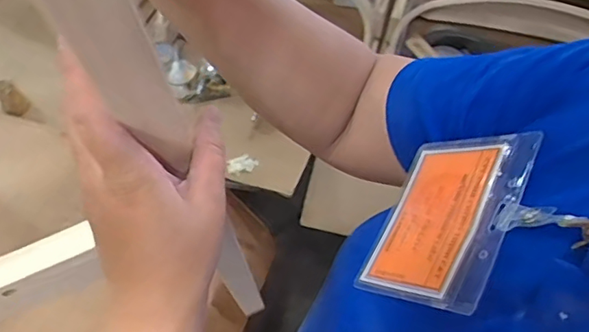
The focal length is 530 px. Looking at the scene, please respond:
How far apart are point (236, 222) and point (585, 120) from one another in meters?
0.866

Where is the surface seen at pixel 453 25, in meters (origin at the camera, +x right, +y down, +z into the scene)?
(0.384, -0.340, 1.290)

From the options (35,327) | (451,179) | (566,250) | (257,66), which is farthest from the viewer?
(35,327)

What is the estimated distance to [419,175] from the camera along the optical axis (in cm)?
32.6

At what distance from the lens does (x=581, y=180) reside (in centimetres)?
24.4

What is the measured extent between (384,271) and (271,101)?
158 mm

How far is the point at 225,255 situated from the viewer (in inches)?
30.89

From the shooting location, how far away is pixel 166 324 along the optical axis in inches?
10.75

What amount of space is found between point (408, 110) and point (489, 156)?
85 millimetres

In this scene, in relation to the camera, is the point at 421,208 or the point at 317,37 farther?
the point at 317,37

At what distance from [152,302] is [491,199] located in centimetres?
17.8

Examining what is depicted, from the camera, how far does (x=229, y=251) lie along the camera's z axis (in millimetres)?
787

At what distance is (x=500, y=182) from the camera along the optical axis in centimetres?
27.1

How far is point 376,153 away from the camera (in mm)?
405

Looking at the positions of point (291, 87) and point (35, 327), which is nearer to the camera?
point (291, 87)

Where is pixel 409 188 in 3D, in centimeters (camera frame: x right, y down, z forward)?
(7.0, 1.4, 32.5)

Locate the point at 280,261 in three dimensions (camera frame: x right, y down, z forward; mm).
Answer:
(-41, 284, 1598)

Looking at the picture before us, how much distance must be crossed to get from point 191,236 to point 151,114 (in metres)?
0.066

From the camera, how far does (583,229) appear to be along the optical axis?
217 mm

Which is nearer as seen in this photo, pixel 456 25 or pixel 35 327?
pixel 35 327

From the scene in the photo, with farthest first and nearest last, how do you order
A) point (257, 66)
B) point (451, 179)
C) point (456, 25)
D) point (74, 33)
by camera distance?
point (456, 25) > point (257, 66) > point (451, 179) > point (74, 33)

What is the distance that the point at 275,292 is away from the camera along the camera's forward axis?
5.240ft

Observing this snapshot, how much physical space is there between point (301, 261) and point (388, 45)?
0.733 meters
